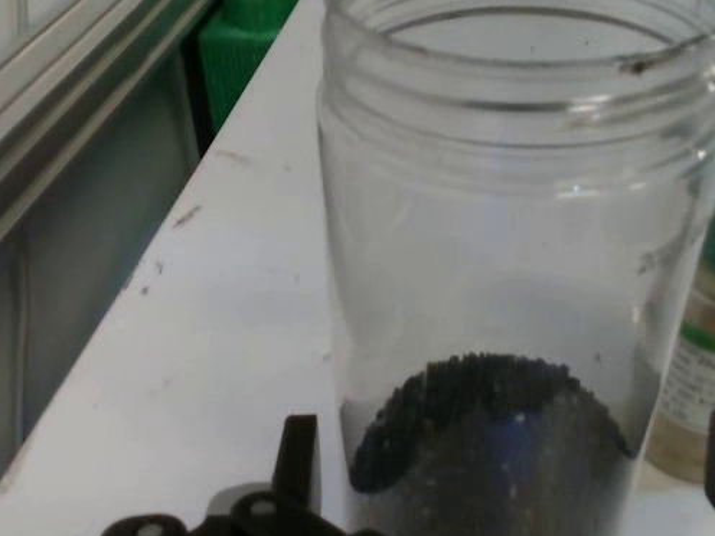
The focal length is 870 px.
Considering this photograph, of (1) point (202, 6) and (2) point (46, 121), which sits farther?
(1) point (202, 6)

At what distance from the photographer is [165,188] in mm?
898

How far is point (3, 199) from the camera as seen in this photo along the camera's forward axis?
50.2 cm

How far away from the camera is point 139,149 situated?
82.6cm

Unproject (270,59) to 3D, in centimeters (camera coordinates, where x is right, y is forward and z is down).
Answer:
(-5.3, 53.8, -12.8)

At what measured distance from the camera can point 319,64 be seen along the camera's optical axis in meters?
0.530

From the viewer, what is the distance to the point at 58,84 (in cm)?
55.0

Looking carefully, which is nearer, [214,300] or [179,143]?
[214,300]

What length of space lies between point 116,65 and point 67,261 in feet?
0.565

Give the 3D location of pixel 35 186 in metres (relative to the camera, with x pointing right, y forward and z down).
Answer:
(-0.196, 0.533, -0.050)

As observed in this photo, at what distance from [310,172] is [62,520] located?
8.51 inches

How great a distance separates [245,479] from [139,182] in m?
0.588

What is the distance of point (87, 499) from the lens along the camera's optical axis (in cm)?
28.2

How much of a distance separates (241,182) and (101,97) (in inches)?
8.91

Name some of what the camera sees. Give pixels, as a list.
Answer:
- jar [521, 260]

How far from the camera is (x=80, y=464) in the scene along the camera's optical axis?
0.964 feet

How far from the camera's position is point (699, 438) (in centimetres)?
27.0
